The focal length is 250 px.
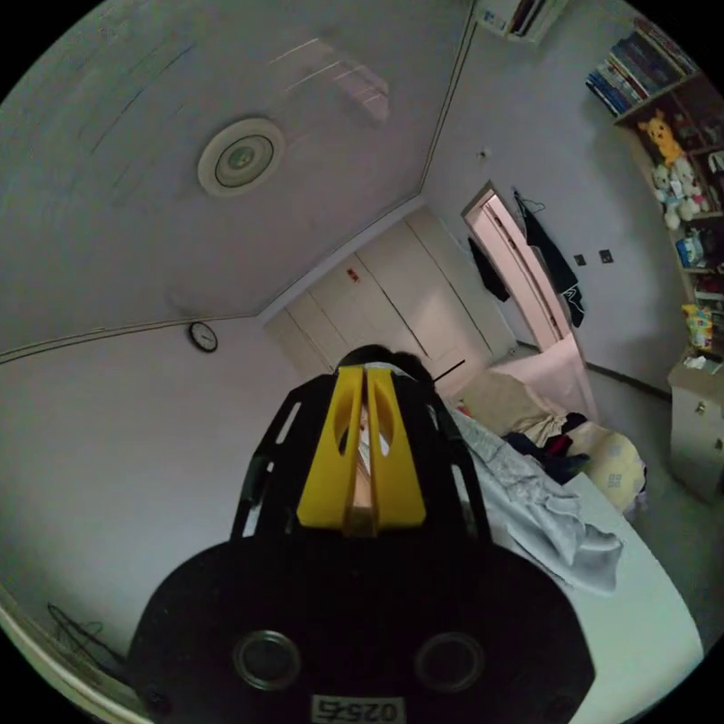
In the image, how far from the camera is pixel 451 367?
3.176 meters

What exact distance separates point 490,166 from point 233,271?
2.116 metres

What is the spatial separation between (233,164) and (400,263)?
2344 mm

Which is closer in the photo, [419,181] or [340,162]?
[340,162]

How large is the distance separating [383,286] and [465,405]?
5.770 feet

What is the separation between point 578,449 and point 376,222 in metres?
2.995

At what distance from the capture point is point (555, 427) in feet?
3.519

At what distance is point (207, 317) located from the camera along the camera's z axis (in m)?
2.155

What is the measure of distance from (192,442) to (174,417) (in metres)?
0.184

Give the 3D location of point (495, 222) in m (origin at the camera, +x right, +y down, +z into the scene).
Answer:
(1.336, -1.414, 2.151)

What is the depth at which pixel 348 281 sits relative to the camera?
3069 millimetres

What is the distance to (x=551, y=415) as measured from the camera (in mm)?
1161

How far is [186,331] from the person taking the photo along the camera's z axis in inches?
70.42

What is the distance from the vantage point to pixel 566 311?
5.329 ft

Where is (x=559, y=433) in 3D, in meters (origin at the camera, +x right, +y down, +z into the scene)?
(1.001, 0.354, 1.034)

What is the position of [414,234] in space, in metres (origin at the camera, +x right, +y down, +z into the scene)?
(0.633, -1.543, 2.853)

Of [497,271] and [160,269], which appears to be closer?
[160,269]

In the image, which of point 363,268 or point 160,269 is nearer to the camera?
point 160,269

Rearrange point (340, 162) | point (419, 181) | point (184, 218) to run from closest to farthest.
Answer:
point (184, 218) < point (340, 162) < point (419, 181)

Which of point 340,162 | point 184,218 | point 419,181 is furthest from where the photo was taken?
point 419,181

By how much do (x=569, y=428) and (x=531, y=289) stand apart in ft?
6.001

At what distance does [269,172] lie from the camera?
106.9 cm

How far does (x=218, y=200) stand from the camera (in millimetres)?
1059
